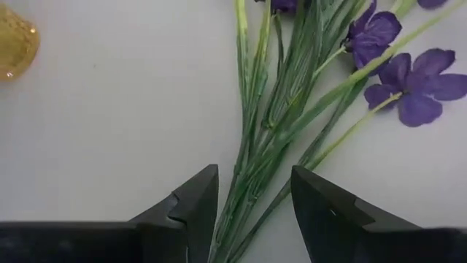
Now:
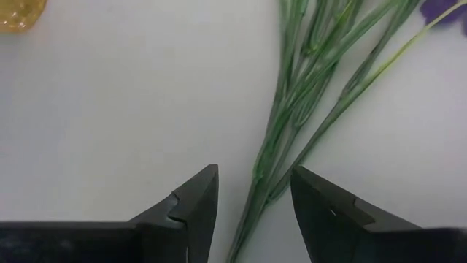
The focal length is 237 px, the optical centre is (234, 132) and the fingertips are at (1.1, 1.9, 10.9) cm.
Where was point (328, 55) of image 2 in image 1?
[281, 137]
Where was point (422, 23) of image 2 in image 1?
[366, 107]
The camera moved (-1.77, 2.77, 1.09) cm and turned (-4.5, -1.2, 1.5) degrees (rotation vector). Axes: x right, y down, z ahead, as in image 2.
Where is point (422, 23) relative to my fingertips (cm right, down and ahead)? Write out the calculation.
In image 1: (366, 107)
Lens distortion: small
With the camera's turn undone = (366, 107) rotated by (4.5, 1.2, -1.5) degrees = (373, 84)
Shift in y = 84 - 23 = 61 px
Pixels from centre = 84 - 132 = -48 px
Depth = (focal length · move down - pixels from centre · move ahead) / shift = (237 · 2.77 - (-48) · 1.09) / 61 = (656.49 - (-52.32)) / 61 = 708.81 / 61 = 11.6 cm
Right of the camera ≈ 9.4 cm
Down from the camera ≈ -5.4 cm
Offset = (right, down, depth) - fingertips = (9.4, -5.4, 11.6) - (1.1, 1.9, 10.9) = (8.3, -7.3, 0.7) cm
Between the fingers? no
